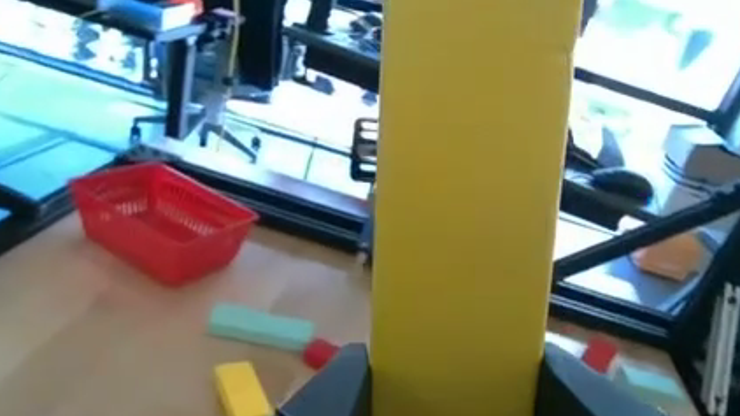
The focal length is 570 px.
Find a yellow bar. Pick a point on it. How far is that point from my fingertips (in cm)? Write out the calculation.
Where the fingertips would meet: pixel (449, 375), depth ≈ 11.0 cm
Yellow bar: pixel (470, 218), depth ≈ 8.9 cm
Ahead = object depth - fingertip depth = 8.9 - 11.0 = -2.1 cm
Right of the fingertips ≈ 0.2 cm
Down from the fingertips ≈ -2.8 cm
Total distance = √(ahead² + right² + down²) = √((-2.1)² + 0.2² + (-2.8)²) = 3.5 cm
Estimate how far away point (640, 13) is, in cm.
314.0
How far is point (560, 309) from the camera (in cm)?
72.1
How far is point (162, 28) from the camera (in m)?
1.876
